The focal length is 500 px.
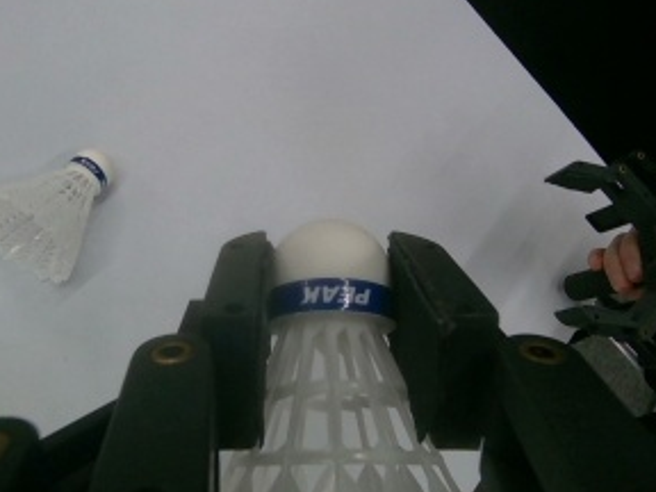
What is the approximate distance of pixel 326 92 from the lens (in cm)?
40.4

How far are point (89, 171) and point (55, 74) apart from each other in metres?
0.087

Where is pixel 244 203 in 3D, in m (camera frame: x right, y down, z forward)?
(-0.059, -0.030, 0.347)

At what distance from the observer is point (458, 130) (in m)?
0.455

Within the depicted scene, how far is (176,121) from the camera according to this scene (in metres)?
0.340

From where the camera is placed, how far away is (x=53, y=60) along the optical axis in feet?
1.024

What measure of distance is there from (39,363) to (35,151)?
131 mm

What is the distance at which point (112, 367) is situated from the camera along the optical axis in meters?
0.281

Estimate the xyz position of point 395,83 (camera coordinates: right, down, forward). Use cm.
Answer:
(5.8, -14.2, 43.8)

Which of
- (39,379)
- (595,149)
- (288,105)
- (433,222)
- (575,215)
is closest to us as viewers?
(39,379)

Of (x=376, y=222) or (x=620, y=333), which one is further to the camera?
(x=376, y=222)

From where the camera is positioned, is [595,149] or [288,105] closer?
[288,105]

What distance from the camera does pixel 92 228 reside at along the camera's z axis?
11.68 inches

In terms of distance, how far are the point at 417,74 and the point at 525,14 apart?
18.5 centimetres

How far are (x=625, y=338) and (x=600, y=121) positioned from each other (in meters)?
0.330

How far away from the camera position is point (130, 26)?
34.4 cm

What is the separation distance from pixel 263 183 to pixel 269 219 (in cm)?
2.8

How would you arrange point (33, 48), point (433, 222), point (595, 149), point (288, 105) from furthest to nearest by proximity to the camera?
point (595, 149)
point (433, 222)
point (288, 105)
point (33, 48)

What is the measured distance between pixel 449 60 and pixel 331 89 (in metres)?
0.139

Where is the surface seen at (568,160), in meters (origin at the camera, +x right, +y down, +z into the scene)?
(0.234, -0.084, 0.506)

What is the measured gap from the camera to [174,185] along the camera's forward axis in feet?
1.073

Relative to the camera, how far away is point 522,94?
19.86 inches
